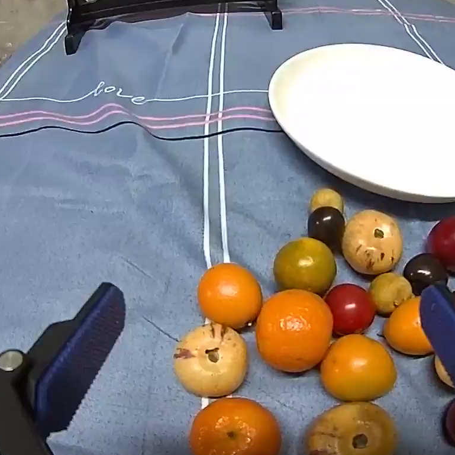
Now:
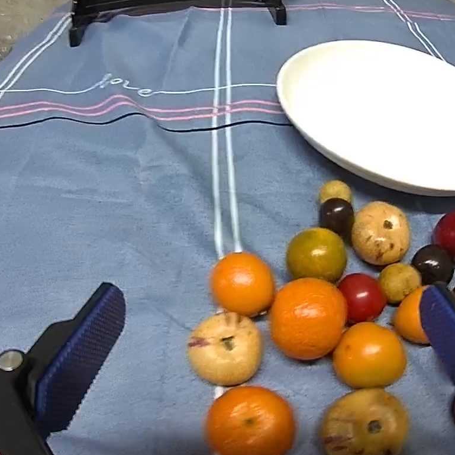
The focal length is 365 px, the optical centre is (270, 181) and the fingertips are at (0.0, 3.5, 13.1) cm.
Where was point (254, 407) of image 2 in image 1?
[238, 420]
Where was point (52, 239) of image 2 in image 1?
[46, 249]
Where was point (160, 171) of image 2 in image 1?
[150, 181]
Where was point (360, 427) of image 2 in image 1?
[345, 442]
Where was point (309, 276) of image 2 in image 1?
[295, 288]
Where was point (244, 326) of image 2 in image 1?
[229, 338]
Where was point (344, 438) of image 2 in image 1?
[329, 452]
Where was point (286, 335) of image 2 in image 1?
[271, 348]
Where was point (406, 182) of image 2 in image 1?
[400, 190]
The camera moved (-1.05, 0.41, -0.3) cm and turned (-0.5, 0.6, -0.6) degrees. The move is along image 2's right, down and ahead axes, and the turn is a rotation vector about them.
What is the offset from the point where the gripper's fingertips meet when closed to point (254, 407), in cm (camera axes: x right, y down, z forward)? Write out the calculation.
In image 1: (238, 420)
Lens distortion: too large to triangulate
Depth by eye ~ 14.7 cm
Right of the camera ~ -0.7 cm
Down from the camera ~ 10.6 cm
Offset = (right, down, depth) - fingertips = (-0.7, 10.6, 14.7) - (0.0, 3.5, 13.1) = (-0.7, 7.1, 1.6) cm
Between the fingers? no
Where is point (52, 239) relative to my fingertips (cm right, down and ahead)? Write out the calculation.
In image 1: (46, 249)
Lens distortion: too large to triangulate
Depth by eye ~ 24.0 cm
Right of the camera ~ -16.6 cm
Down from the camera ~ 4.5 cm
Offset = (right, down, depth) - fingertips = (-16.6, 4.5, 24.0) - (0.0, 3.5, 13.1) = (-16.6, 1.0, 10.9) cm
Between the fingers? no
